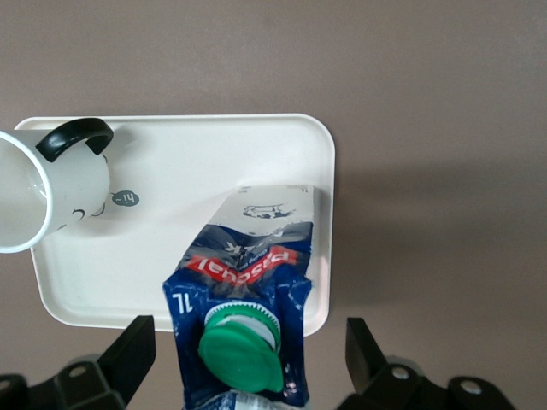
**Question:** Going by the picture, should the cup be shifted left or right to make it less off-centre?
**Answer:** right

**Question:** To measure how far the black handle is from the gripper, holding the tape's zero end at the gripper, which way would the tape run as seen from the camera, left or right?
**Answer:** left

**Question:** Which direction, as seen by the camera, would carry the green cap near column 240, row 343 toward the black handle rather than away from it: right or left?
**Answer:** left

**Question:** If a depth image from this camera shows near things brighter, would the green cap near column 240, row 343 appear darker than the cup?
**Answer:** no

**Question:** In the camera image, if the gripper moves a little to the left, is it moving away from or toward the cup?
**Answer:** toward

